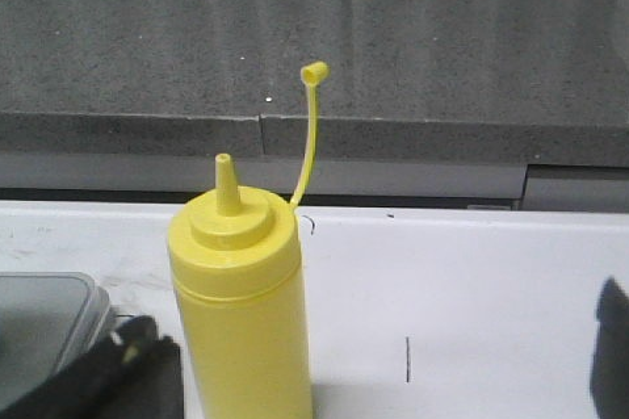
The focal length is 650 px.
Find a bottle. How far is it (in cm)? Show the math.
Pixel: (234, 242)
Edge pixels: (171, 263), (301, 268)
Apparent span = √((301 - 171)² + (268 - 263)²) = 130 px
Physical span ≈ 6.0 cm
Depth = focal length × physical span / apparent span = 650 × 6.0 / 130 = 30.0 cm
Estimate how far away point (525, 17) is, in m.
0.691
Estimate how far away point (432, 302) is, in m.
0.485
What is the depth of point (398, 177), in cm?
56.5
